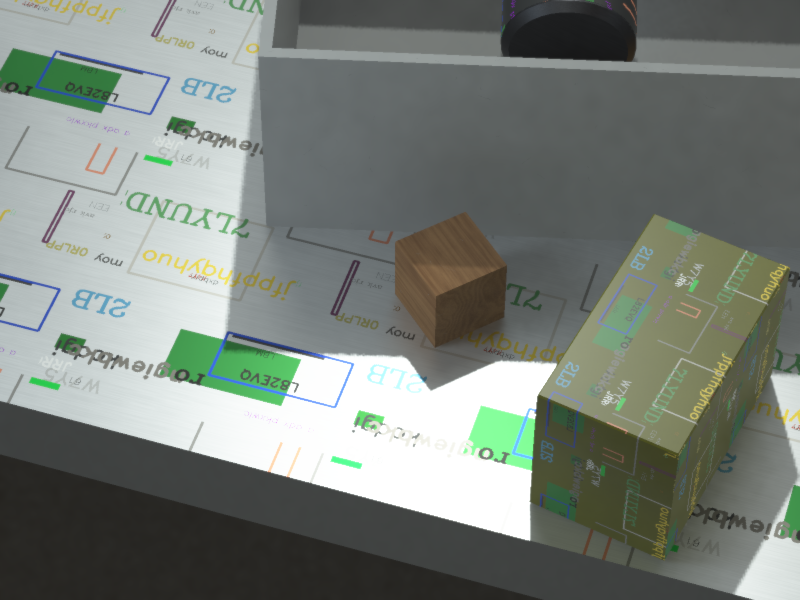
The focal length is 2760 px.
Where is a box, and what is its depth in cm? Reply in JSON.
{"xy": [656, 385], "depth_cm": 121.4}
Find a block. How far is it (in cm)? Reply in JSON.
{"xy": [450, 279], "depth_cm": 130.8}
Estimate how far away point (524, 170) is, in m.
1.34
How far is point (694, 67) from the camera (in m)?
1.28
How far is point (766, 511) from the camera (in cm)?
127.1
